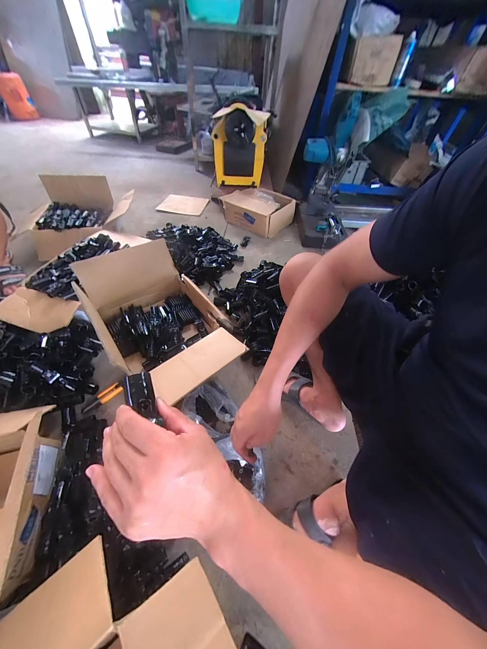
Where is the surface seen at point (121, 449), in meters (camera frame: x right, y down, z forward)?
(-0.114, 0.117, 0.214)

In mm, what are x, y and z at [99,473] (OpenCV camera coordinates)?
(-145, 150, 230)

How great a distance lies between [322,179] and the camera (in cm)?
145.5

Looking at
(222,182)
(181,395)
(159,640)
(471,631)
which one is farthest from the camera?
(222,182)

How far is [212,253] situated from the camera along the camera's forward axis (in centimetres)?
111.7

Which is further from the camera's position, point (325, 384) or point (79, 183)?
point (79, 183)

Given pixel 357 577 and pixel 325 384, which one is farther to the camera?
pixel 325 384

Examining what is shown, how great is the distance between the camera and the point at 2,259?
1073 millimetres

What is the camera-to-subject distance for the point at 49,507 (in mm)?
518

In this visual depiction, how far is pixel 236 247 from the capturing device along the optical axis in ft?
4.055

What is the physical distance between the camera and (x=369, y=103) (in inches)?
56.05

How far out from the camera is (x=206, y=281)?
3.481 ft

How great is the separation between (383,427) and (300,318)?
0.853 feet

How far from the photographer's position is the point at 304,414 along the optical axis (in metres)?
0.708

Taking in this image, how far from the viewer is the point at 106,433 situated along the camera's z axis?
0.844 ft

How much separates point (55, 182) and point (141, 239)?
0.699 meters

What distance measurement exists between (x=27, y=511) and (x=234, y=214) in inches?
55.96

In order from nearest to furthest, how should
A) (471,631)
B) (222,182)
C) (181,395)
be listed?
1. (471,631)
2. (181,395)
3. (222,182)

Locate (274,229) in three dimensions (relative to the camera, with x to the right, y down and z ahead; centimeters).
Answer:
(18.0, -55.4, 134.2)

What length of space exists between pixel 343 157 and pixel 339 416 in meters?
1.420

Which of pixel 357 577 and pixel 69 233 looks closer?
pixel 357 577

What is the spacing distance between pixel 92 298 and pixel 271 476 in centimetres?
73.6

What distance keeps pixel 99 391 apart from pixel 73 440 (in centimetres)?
14.4
